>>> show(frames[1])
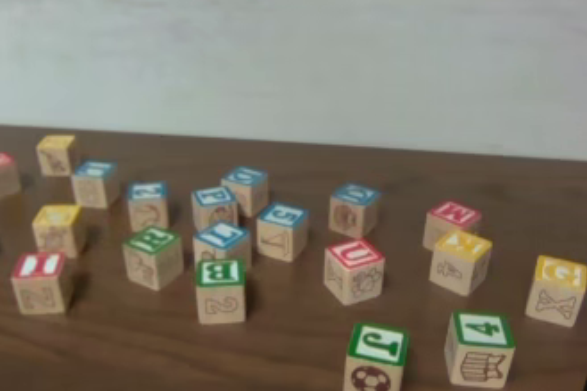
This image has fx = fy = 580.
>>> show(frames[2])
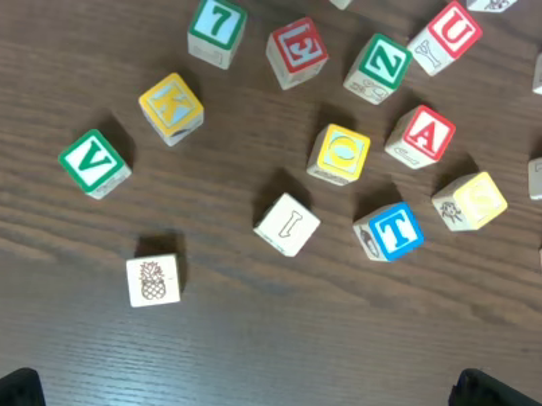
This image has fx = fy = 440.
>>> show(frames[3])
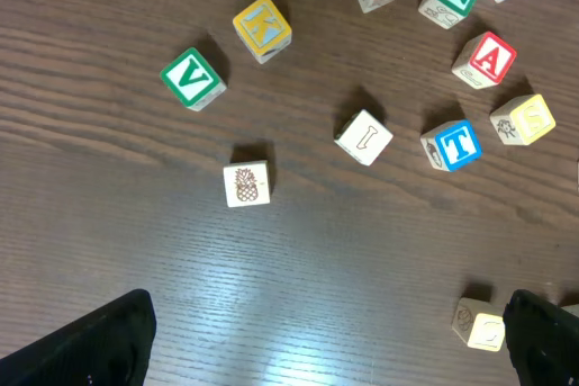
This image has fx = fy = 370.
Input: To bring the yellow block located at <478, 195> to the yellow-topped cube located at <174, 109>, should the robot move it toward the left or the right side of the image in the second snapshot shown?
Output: Left
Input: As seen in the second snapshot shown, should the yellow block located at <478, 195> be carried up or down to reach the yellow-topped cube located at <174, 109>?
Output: Up
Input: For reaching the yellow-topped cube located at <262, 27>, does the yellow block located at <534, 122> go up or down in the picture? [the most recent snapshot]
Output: Up
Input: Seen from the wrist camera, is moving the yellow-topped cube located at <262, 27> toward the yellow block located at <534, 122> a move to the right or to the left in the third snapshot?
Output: Right
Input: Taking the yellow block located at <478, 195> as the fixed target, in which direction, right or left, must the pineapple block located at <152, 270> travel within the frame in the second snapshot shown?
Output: Right
